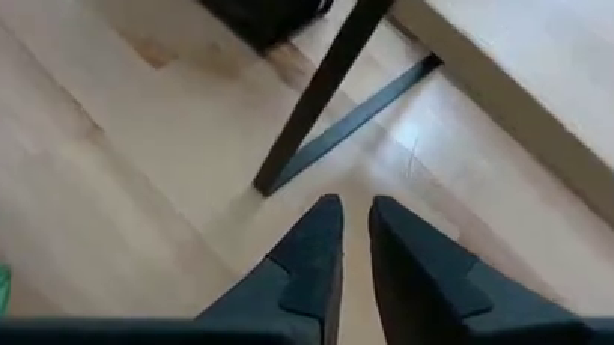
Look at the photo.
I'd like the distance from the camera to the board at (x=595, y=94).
15.0 centimeters
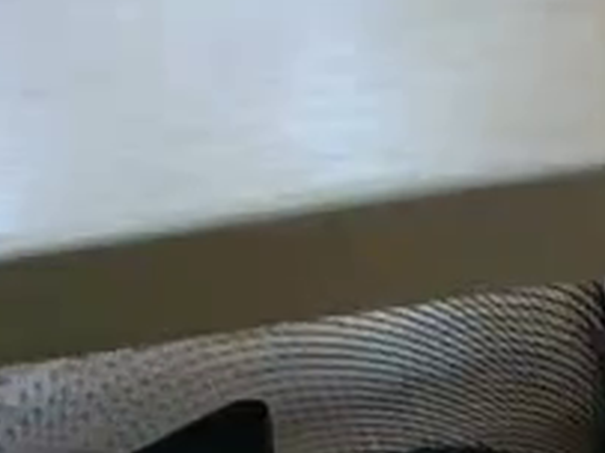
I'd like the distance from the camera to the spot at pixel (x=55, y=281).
7.6 centimeters
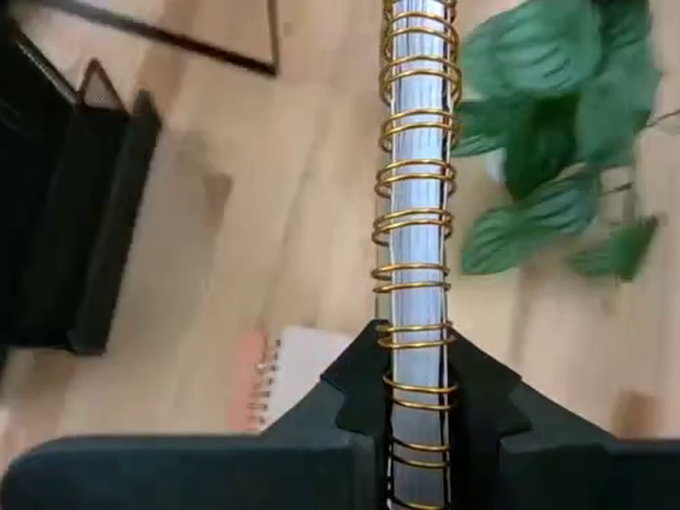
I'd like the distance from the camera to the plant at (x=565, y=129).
26.5 centimeters
